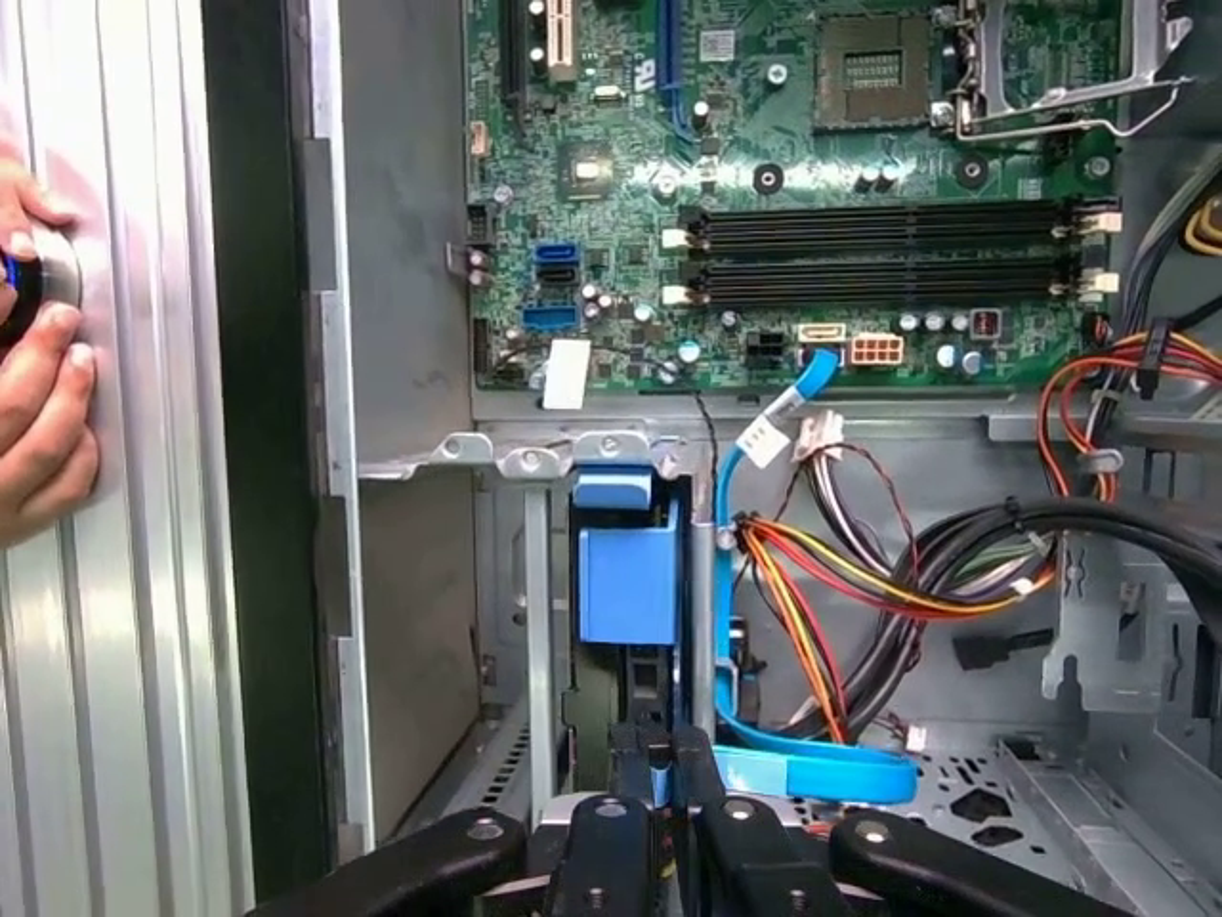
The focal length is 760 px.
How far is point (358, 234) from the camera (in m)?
0.225
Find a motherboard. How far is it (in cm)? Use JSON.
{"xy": [722, 190], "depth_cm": 29.5}
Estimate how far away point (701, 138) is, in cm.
29.4
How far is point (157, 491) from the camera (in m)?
0.362
